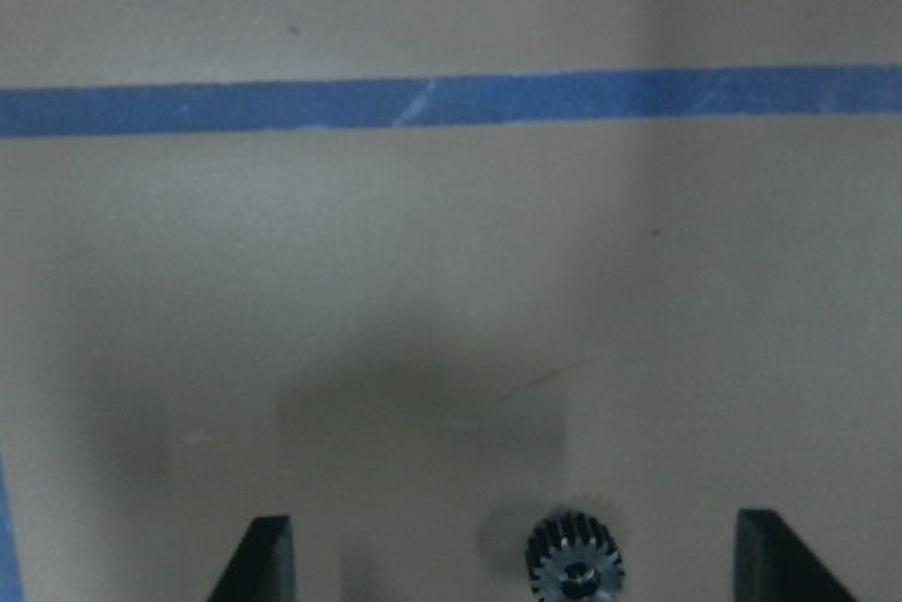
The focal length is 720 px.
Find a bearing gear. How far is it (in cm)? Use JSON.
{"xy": [571, 555], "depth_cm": 16.7}
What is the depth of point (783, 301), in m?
0.163
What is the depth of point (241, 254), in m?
0.159
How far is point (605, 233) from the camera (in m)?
0.159
